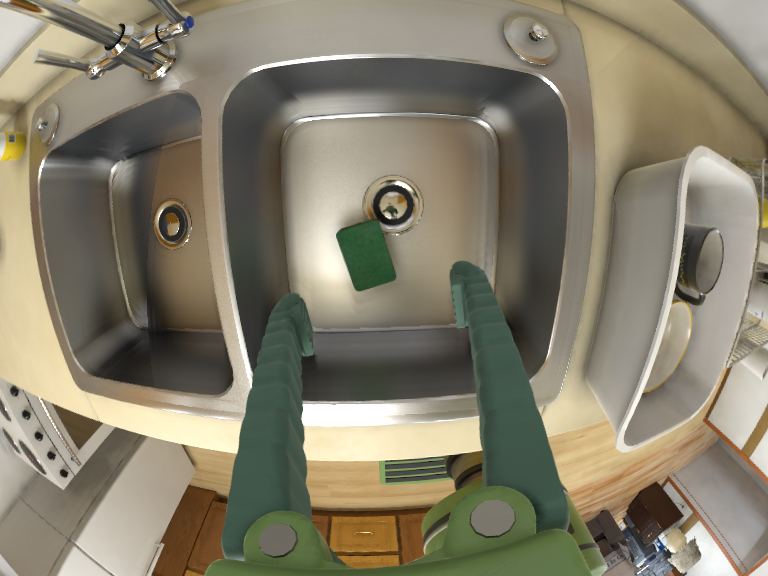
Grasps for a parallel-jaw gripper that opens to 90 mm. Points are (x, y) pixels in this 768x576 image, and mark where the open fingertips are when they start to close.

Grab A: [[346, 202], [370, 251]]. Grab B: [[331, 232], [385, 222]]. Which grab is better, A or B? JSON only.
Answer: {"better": "B", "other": "finger_hits_object"}

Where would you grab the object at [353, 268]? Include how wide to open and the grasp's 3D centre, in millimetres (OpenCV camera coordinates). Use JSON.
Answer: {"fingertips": [[339, 261], [394, 244]], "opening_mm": 87, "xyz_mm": [-26, -52, 450]}

